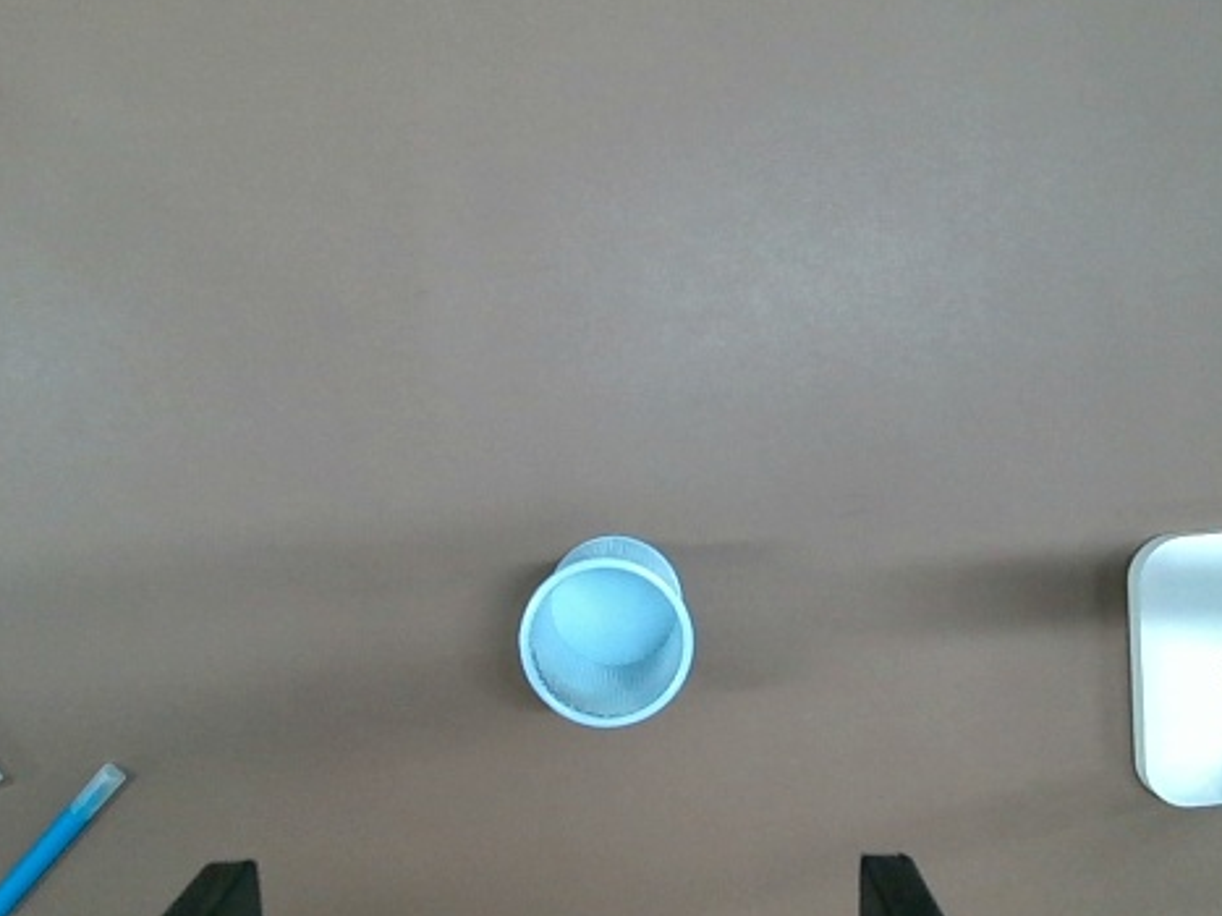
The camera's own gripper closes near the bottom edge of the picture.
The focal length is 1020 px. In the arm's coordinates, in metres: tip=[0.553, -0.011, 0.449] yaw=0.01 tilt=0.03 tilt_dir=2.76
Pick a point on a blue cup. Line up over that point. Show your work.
Blue cup: at (603, 634)
Spot straight below the gripper: (627, 529)
Error right in the picture ~ -0.016 m
Error up in the picture ~ -0.062 m
Picture right, in the arm's axes = (cos(yaw), sin(yaw)) = (cos(0.01), sin(0.01)) = (1.000, 0.010)
Picture up, in the arm's axes = (-sin(yaw), cos(yaw)) = (-0.010, 1.000)
Move = error right * picture right + error up * picture up = -0.016 * (1.000, 0.010) + (-0.062) * (-0.010, 1.000) = (-0.015, -0.062) m
New position = tip + move = (0.553, -0.011) + (-0.015, -0.062) = (0.538, -0.073) m
Distance to move = sqrt((-0.015)**2 + (-0.062)**2) = 0.064 m
Lined up already (within 0.02 m)? 0.064 >= 0.02, so no
